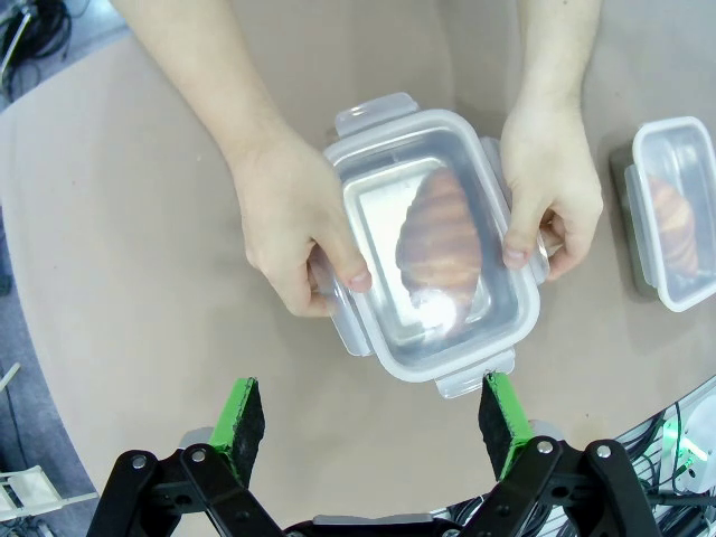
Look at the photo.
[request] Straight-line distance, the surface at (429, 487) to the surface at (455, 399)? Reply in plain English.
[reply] 0.108 metres
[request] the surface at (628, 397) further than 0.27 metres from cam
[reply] yes
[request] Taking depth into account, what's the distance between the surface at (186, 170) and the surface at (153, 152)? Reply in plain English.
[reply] The distance is about 0.042 metres.
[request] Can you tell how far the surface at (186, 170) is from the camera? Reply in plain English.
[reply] Roughly 0.352 metres from the viewpoint.
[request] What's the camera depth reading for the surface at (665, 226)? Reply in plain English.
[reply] About 0.325 metres.
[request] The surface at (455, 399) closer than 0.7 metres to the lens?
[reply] yes
